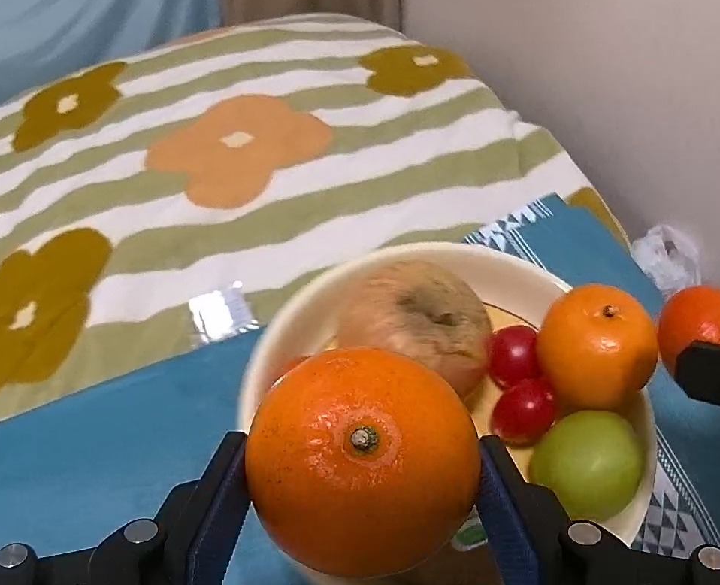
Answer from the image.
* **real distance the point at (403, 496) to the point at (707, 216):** 31.8 inches
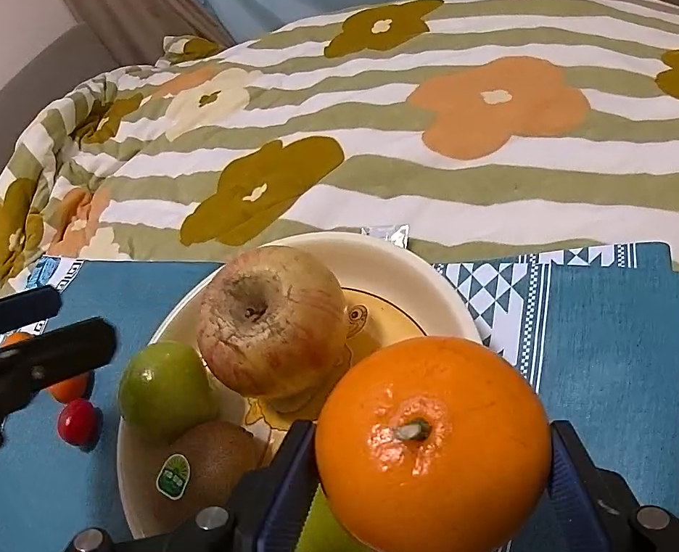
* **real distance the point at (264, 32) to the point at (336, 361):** 64.5 inches
